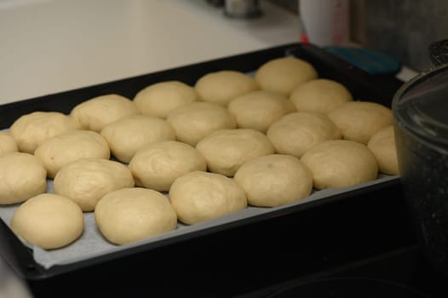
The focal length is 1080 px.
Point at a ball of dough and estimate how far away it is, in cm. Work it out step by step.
Location: (134, 214)
Opposite edges: (94, 217), (175, 212)
Apparent size = √((175 - 94)² + (217 - 212)²) = 81 px
Physical size ≈ 7.3 cm
Distance from the camera = focal length × physical size / apparent size = 1080 × 7.3 / 81 = 97.3 cm
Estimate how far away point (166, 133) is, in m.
1.14
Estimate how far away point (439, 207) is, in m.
0.84
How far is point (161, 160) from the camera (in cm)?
106.9
